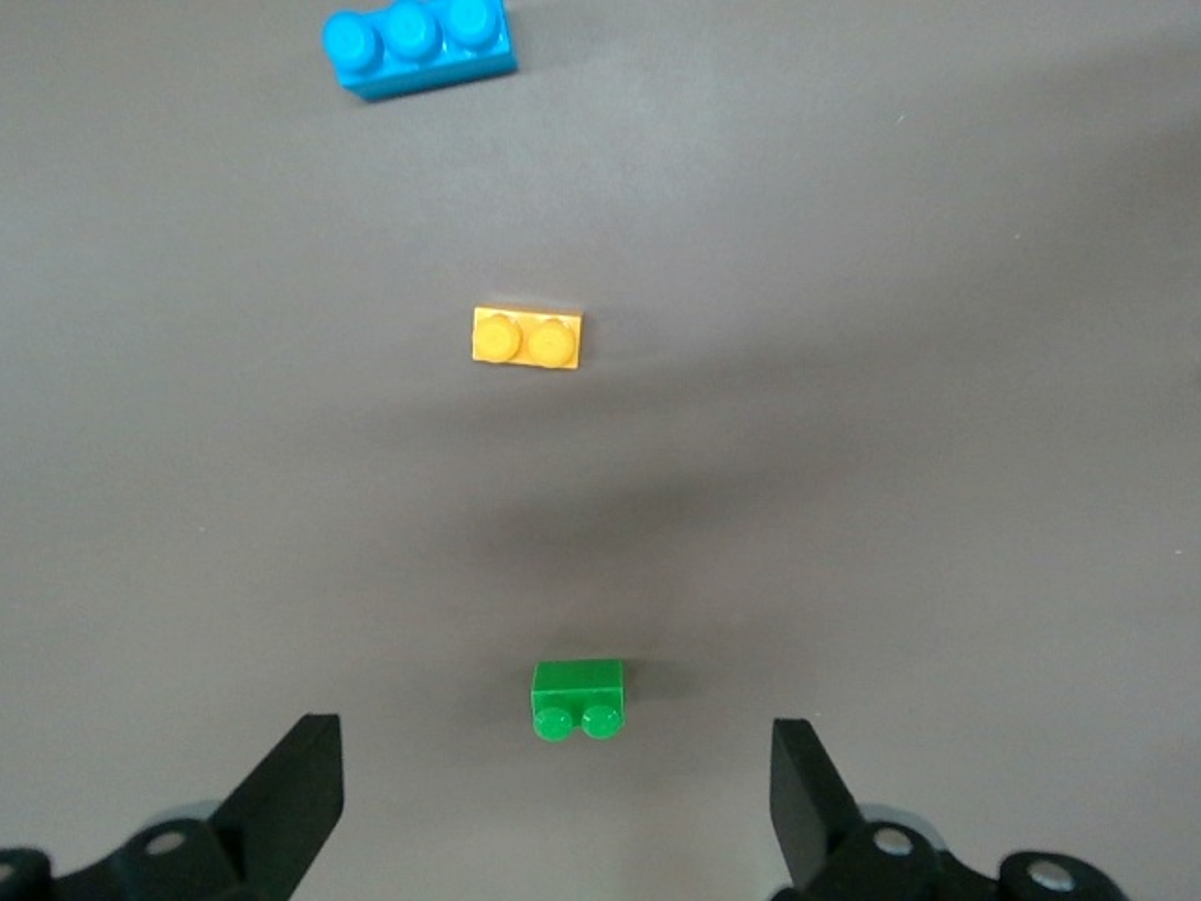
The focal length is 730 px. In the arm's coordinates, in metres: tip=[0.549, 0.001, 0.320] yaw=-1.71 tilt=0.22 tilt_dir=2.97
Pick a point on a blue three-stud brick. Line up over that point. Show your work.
Blue three-stud brick: pixel (415, 45)
Going straight down, the gripper lands at: (592, 401)
Gap right in the picture ≈ -0.084 m
Gap up in the picture ≈ 0.199 m
Picture right, in the arm's axes = (cos(yaw), sin(yaw)) = (cos(-1.71), sin(-1.71)) = (-0.139, -0.990)
Picture up, in the arm's axes = (-sin(yaw), cos(yaw)) = (0.990, -0.139)
Move = gap right × picture right + gap up × picture up = -0.084 × (-0.139, -0.990) + 0.199 × (0.990, -0.139) = (0.209, 0.055) m
New position = tip + move = (0.549, 0.001) + (0.209, 0.055) = (0.758, 0.056) m
Length of the move = √(0.209² + 0.055²) = 0.216 m
Lined up before the move (within 0.02 m)? 0.216 ≥ 0.02, so no
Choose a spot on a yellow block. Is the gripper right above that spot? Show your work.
Yellow block: pixel (507, 336)
Going straight down, the gripper lands at: (592, 401)
Gap right in the picture ≈ -0.047 m
Gap up in the picture ≈ 0.050 m
Picture right, in the arm's axes = (cos(yaw), sin(yaw)) = (cos(-1.71), sin(-1.71)) = (-0.139, -0.990)
Picture up, in the arm's axes = (-sin(yaw), cos(yaw)) = (0.990, -0.139)
Move = gap right × picture right + gap up × picture up = -0.047 × (-0.139, -0.990) + 0.050 × (0.990, -0.139) = (0.056, 0.040) m
New position = tip + move = (0.549, 0.001) + (0.056, 0.040) = (0.605, 0.041) m
Length of the move = √(0.056² + 0.040²) = 0.069 m
Lined up (within 0.02 m)? 0.069 ≥ 0.02, so no
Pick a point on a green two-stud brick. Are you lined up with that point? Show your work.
Green two-stud brick: pixel (577, 693)
Going straight down, the gripper lands at: (592, 401)
Gap right in the picture ≈ -0.015 m
Gap up in the picture ≈ -0.193 m
Picture right, in the arm's axes = (cos(yaw), sin(yaw)) = (cos(-1.71), sin(-1.71)) = (-0.139, -0.990)
Picture up, in the arm's axes = (-sin(yaw), cos(yaw)) = (0.990, -0.139)
Move = gap right × picture right + gap up × picture up = -0.015 × (-0.139, -0.990) + (-0.193) × (0.990, -0.139) = (-0.189, 0.042) m
New position = tip + move = (0.549, 0.001) + (-0.189, 0.042) = (0.360, 0.043) m
Length of the move = √((-0.189)² + 0.042²) = 0.194 m
Lined up (within 0.02 m)? 0.194 ≥ 0.02, so no
